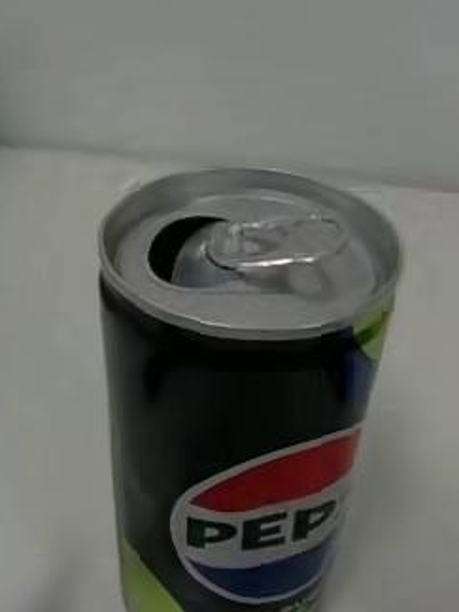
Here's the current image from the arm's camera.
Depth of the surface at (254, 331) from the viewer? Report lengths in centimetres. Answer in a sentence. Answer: It's 11.1 centimeters away.
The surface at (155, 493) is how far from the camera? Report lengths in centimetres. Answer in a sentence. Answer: That's 13.6 centimeters.
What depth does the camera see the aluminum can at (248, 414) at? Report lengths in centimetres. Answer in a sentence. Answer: I'd say 11.9 centimeters.
